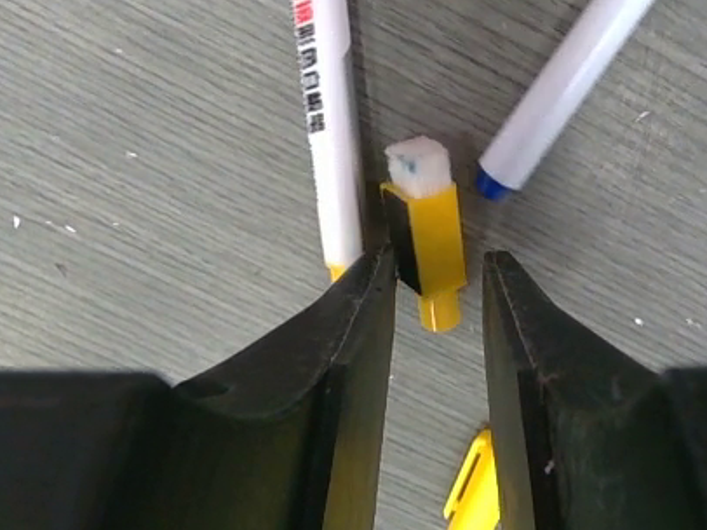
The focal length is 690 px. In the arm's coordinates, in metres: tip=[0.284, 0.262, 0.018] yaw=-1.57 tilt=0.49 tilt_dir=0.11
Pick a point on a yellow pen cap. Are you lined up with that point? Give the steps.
Yellow pen cap: pixel (474, 501)
Where the gripper would land: (436, 260)
Offset right in the image ≈ 0.009 m
Offset up in the image ≈ -0.073 m
Image right, in the arm's axes = (cos(yaw), sin(yaw)) = (cos(-1.57), sin(-1.57)) = (0.001, -1.000)
Image up, in the arm's axes = (-sin(yaw), cos(yaw)) = (1.000, 0.001)
Move = offset right × image right + offset up × image up = 0.009 × (0.001, -1.000) + (-0.073) × (1.000, 0.001) = (-0.073, -0.009) m
Goal = tip + move = (0.284, 0.262) + (-0.073, -0.009) = (0.211, 0.253) m
Distance to move = √((-0.073)² + (-0.009)²) = 0.074 m
Lined up (within 0.02 m)? 0.074 ≥ 0.02, so no
